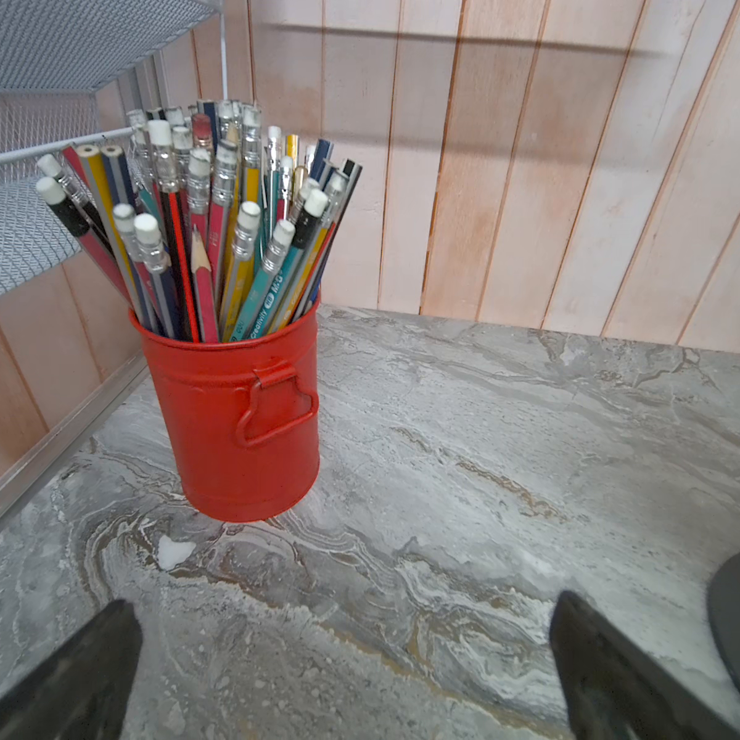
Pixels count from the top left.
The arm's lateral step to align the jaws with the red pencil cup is 1.9 inches to the left.
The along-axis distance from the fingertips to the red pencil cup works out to 4.0 inches.
